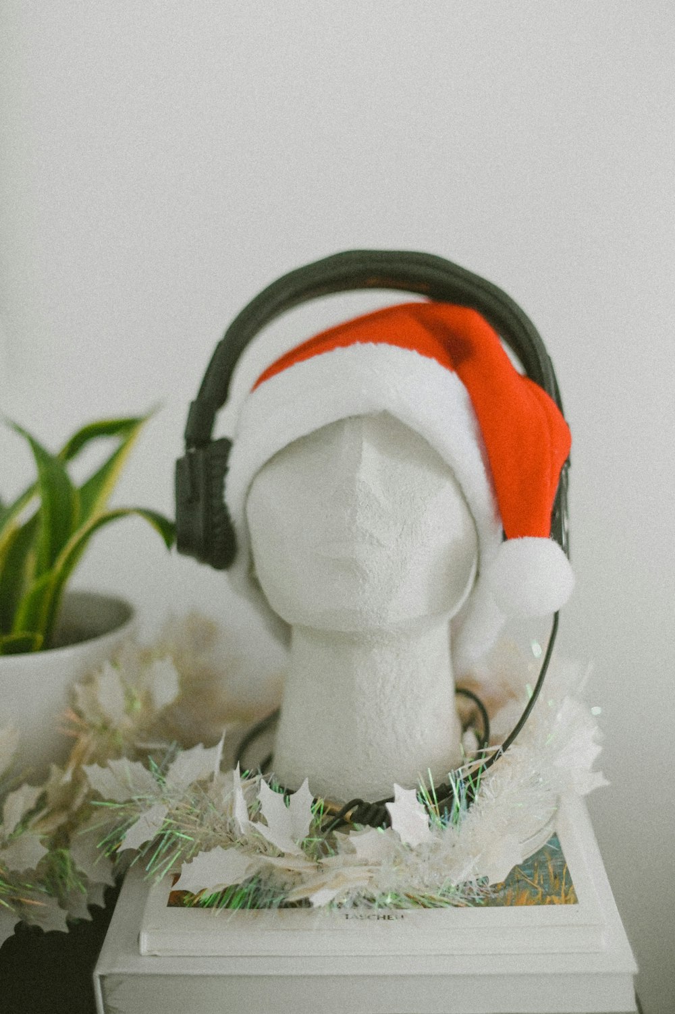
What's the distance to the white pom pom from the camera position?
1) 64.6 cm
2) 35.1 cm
1

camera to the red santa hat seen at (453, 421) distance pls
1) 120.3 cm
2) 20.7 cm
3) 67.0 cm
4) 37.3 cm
3

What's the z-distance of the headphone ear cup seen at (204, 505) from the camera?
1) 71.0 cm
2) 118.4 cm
1

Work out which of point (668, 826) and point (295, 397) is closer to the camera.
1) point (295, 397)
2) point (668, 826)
1

